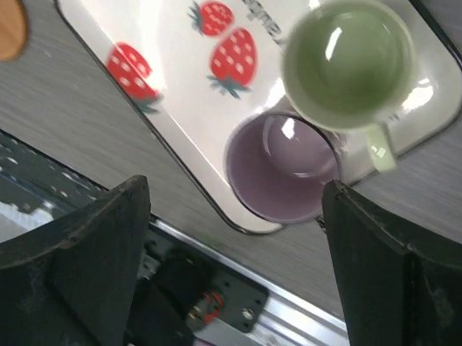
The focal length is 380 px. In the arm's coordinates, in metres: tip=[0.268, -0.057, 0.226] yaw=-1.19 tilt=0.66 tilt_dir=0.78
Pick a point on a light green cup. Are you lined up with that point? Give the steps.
Light green cup: pixel (348, 71)
Going straight down, the gripper lands at: (291, 119)
Error right in the picture ~ 0.036 m
Error up in the picture ~ 0.028 m
Picture right, in the arm's axes = (cos(yaw), sin(yaw)) = (cos(-1.19), sin(-1.19)) = (0.372, -0.928)
Picture up, in the arm's axes = (-sin(yaw), cos(yaw)) = (0.928, 0.372)
Move = error right * picture right + error up * picture up = 0.036 * (0.372, -0.928) + 0.028 * (0.928, 0.372) = (0.039, -0.023) m
Target = tip + move = (0.268, -0.057) + (0.039, -0.023) = (0.307, -0.080) m
Length of the move = sqrt(0.039**2 + (-0.023)**2) = 0.045 m
Lined up (within 0.02 m)? 0.045 >= 0.02, so no
